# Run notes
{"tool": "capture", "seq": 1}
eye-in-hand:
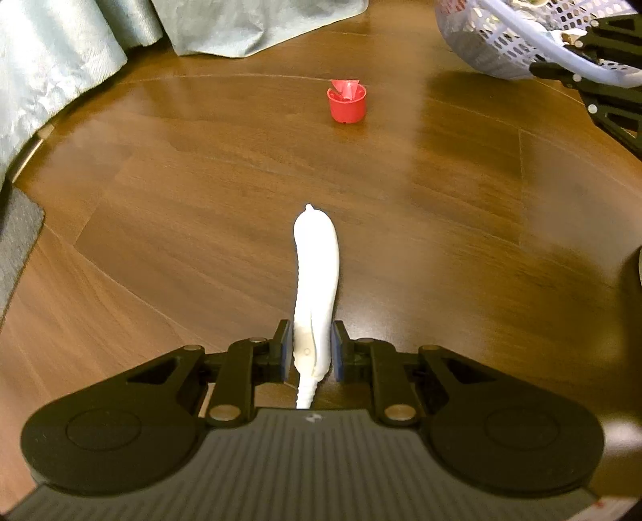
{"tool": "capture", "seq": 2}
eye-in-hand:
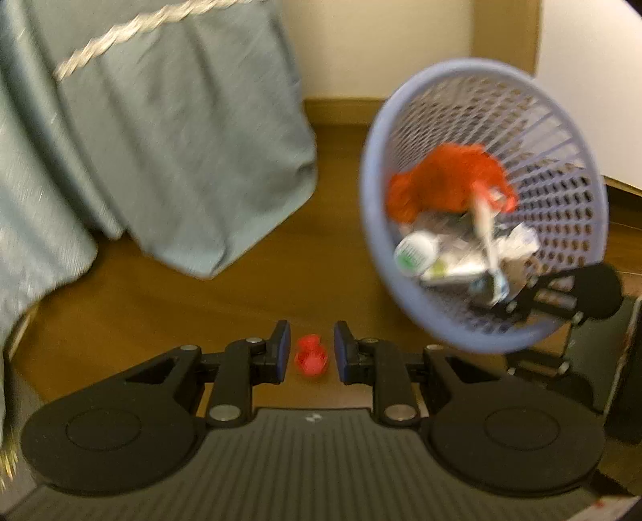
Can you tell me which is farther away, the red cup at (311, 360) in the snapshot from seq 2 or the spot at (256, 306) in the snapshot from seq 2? the spot at (256, 306) in the snapshot from seq 2
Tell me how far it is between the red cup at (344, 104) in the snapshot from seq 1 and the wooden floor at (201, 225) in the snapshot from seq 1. roughly 14.9 centimeters
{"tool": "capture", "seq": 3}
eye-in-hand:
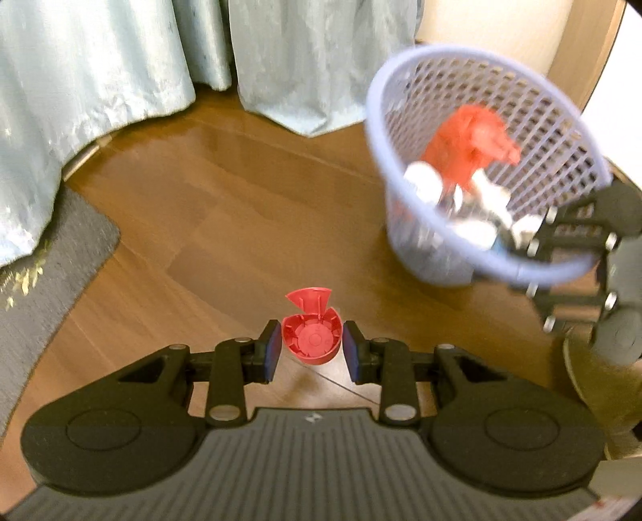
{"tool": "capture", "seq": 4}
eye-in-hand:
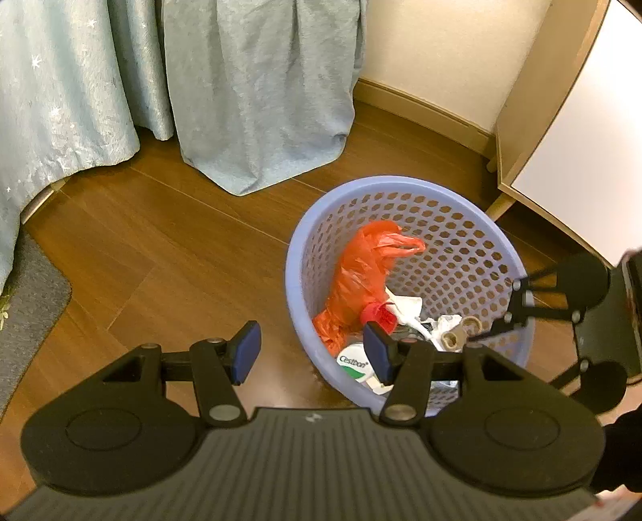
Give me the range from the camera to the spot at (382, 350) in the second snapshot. roughly 9.9 centimeters
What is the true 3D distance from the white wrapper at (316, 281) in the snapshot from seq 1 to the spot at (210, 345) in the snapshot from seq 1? roughly 7.9 centimeters
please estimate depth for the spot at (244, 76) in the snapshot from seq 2 roughly 32.1 centimeters
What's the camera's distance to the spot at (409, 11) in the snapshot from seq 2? roughly 42.2 centimeters
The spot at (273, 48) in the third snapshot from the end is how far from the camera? roughly 32.3 centimeters
